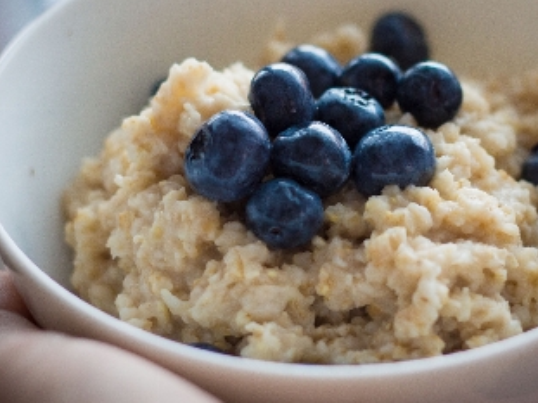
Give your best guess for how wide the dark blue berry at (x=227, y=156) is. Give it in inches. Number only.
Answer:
0.6
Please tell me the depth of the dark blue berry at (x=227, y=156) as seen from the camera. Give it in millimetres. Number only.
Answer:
231
